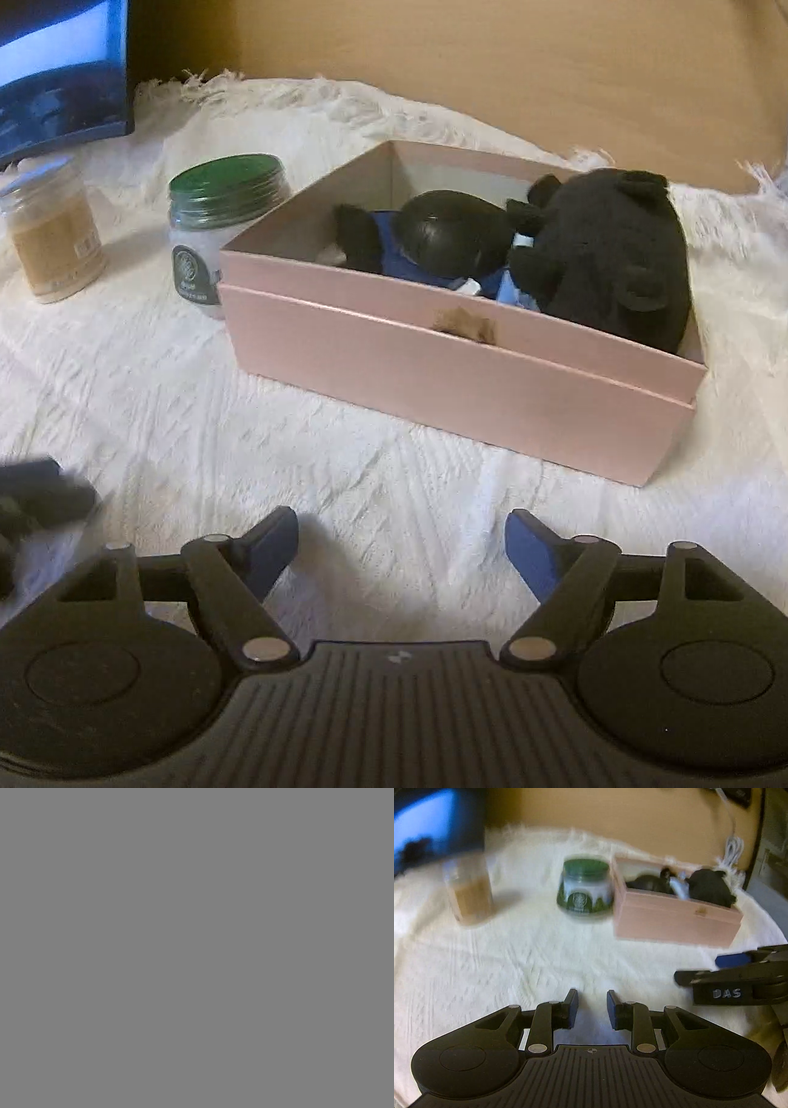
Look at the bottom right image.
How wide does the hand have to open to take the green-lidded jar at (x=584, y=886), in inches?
roughly 2.8 in
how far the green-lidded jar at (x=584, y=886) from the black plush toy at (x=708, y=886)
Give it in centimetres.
Best guess: 19.2 cm.
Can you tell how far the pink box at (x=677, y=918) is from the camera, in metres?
Roughly 0.210 m from the viewpoint.
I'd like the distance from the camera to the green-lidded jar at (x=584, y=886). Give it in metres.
Its depth is about 0.219 m.
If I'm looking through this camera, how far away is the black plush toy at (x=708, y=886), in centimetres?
I'd say 23.1 cm.
